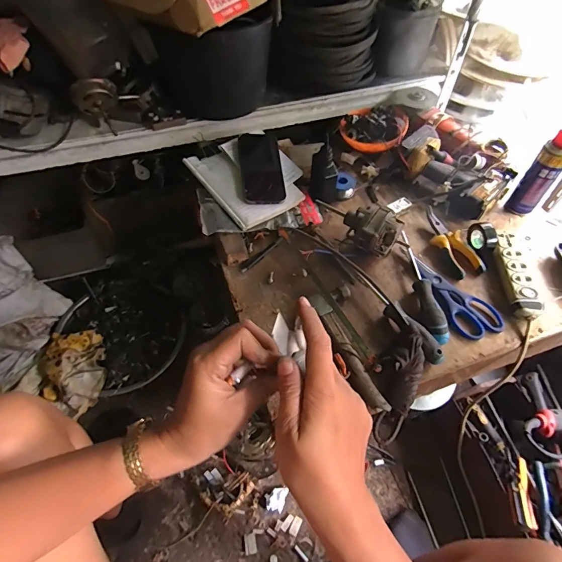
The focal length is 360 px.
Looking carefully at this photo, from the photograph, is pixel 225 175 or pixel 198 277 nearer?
pixel 225 175

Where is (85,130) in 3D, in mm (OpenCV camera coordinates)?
(-402, -308, 745)

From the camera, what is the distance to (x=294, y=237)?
27.44 inches

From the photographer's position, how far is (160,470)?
0.30 metres

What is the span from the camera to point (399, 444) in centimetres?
78.4

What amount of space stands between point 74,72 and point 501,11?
1060 mm

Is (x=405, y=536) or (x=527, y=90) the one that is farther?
(x=527, y=90)

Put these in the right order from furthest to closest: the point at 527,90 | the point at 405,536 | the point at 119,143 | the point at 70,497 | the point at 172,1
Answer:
the point at 527,90 > the point at 119,143 > the point at 405,536 > the point at 172,1 > the point at 70,497

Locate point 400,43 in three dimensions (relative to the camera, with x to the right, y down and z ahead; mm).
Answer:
(271, -539, 824)

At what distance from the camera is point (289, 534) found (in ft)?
2.27

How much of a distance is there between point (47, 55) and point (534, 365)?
3.739ft

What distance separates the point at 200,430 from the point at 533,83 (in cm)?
105.8

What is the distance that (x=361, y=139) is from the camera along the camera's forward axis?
2.658 ft

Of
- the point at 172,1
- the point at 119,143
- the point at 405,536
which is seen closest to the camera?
the point at 172,1

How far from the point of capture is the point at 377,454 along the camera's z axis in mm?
775

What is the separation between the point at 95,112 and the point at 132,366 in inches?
21.06

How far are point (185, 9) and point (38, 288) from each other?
0.71 m

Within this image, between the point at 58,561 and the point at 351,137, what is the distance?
85.1cm

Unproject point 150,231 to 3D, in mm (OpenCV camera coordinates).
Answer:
(-359, -134, 994)

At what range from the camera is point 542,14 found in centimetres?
94.7

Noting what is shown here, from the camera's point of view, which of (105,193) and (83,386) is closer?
(83,386)

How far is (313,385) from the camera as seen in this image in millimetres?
272

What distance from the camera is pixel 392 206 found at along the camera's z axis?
2.348ft
